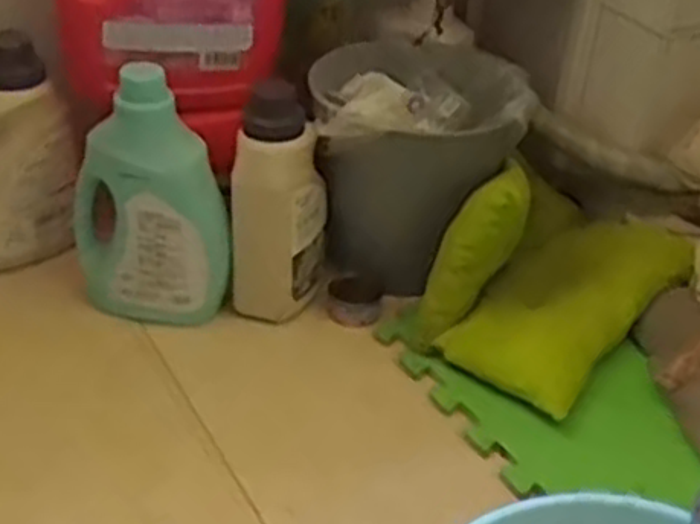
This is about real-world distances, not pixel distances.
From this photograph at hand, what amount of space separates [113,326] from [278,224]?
0.220 meters

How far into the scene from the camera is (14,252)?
46.65 inches

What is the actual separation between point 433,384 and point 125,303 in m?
0.364

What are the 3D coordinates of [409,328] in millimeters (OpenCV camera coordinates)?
(69, 77, 1137)

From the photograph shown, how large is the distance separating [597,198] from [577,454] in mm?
467

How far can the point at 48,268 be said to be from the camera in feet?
3.914

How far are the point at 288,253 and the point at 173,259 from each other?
0.128 m

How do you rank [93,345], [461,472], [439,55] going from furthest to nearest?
[439,55] > [93,345] > [461,472]

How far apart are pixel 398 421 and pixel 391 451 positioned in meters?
0.046

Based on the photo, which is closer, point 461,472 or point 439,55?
point 461,472

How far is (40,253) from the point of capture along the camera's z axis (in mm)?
1195

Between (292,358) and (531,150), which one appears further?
(531,150)

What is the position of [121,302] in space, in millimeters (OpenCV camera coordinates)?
(-261, 46, 1130)

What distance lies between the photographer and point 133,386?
1.038m

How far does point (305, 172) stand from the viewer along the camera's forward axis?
1.088m

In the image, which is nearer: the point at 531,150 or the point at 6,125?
the point at 6,125

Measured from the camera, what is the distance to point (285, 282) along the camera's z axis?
3.723 ft

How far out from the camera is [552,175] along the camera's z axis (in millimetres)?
1362

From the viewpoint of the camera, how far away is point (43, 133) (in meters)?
1.156

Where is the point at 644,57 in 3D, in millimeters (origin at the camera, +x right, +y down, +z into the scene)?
(399, -278, 1311)

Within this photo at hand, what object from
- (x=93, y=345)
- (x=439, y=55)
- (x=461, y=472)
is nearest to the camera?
(x=461, y=472)

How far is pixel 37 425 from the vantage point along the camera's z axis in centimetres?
96.4

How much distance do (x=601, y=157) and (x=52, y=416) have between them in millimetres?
759
